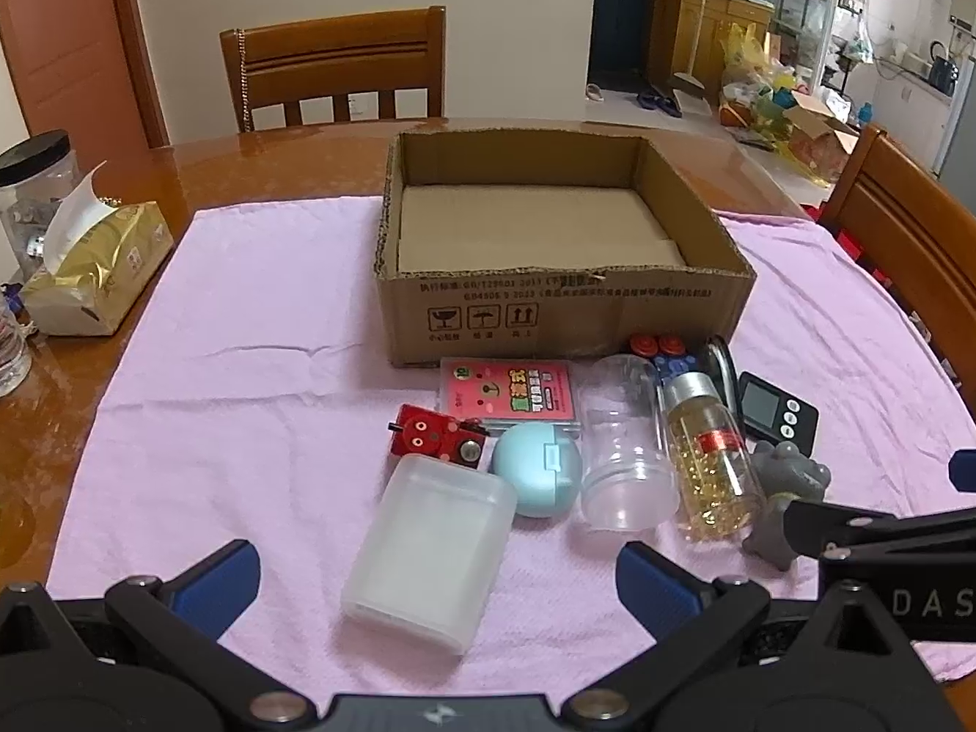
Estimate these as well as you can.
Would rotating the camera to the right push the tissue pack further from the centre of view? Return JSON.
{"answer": "yes"}
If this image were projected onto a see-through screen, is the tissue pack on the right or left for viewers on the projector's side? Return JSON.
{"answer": "left"}
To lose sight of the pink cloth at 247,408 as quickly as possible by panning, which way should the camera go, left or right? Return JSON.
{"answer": "right"}
